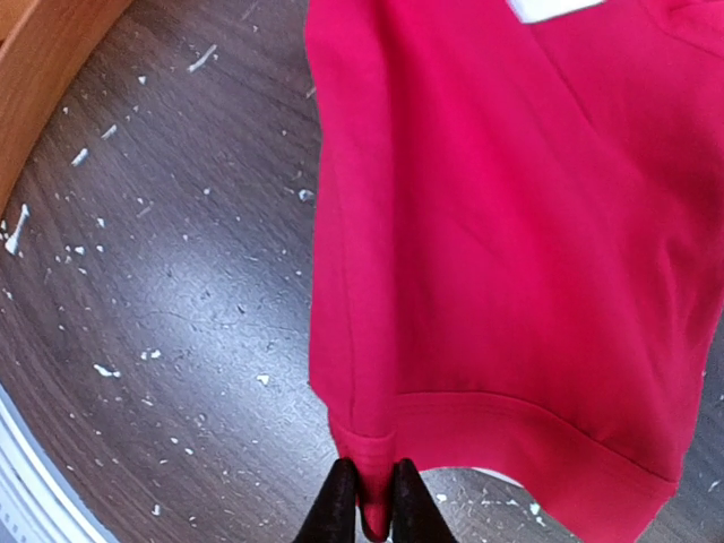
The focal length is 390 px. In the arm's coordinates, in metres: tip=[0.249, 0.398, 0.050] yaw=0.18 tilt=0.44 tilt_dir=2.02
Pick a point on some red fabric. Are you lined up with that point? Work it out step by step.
Red fabric: pixel (518, 251)
Where the gripper would land: (373, 475)
Offset right in the image ≈ 0.045 m
Offset up in the image ≈ 0.060 m
Image right, in the arm's axes = (cos(yaw), sin(yaw)) = (cos(0.18), sin(0.18)) = (0.984, 0.179)
Image up, in the arm's axes = (-sin(yaw), cos(yaw)) = (-0.179, 0.984)
Move = offset right × image right + offset up × image up = 0.045 × (0.984, 0.179) + 0.060 × (-0.179, 0.984) = (0.034, 0.067) m
Target = tip + move = (0.249, 0.398) + (0.034, 0.067) = (0.283, 0.465) m
Length of the move = √(0.034² + 0.067²) = 0.075 m
Lined up (within 0.02 m)? 0.075 ≥ 0.02, so no
